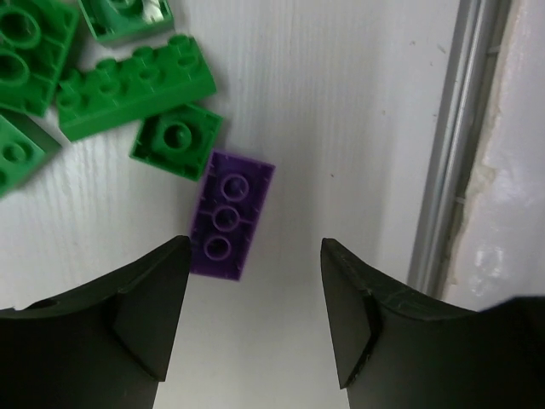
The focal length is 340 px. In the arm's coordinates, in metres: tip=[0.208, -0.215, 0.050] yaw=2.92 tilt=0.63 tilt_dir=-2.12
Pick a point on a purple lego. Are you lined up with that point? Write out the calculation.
Purple lego: at (235, 185)
Going straight down, the gripper lands at: (247, 230)
Error right in the picture ≈ -0.005 m
Error up in the picture ≈ 0.023 m
Picture right, in the arm's axes = (cos(yaw), sin(yaw)) = (cos(2.92), sin(2.92)) = (-0.976, 0.220)
Picture up, in the arm's axes = (-sin(yaw), cos(yaw)) = (-0.220, -0.976)
Move = error right × picture right + error up × picture up = -0.005 × (-0.976, 0.220) + 0.023 × (-0.220, -0.976) = (0.000, -0.024) m
New position = tip + move = (0.208, -0.215) + (0.000, -0.024) = (0.208, -0.239) m
Length of the move = √(0.000² + (-0.024)²) = 0.024 m
Lined up (within 0.02 m)? 0.024 ≥ 0.02, so no
